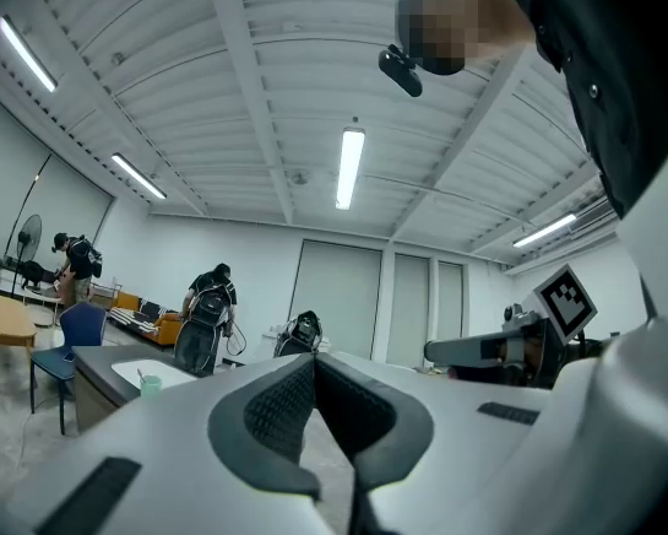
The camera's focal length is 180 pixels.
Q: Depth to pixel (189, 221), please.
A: Approximately 334 centimetres.
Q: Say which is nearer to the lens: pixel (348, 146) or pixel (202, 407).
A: Pixel (202, 407).
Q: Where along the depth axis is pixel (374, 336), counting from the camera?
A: Approximately 328 centimetres.
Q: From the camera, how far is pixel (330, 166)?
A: Approximately 213 centimetres.
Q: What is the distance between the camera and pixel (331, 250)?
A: Approximately 361 centimetres.
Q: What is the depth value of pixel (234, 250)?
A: Approximately 331 centimetres.
